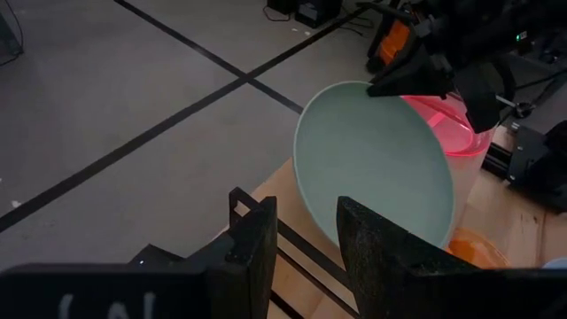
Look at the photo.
### Give a pixel on a green plate, and its distance along the optical axis in meters. Write "unknown" for anything that's not in the picture.
(x=372, y=164), 0.3 m

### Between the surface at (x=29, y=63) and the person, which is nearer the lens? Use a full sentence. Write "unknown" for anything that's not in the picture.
unknown

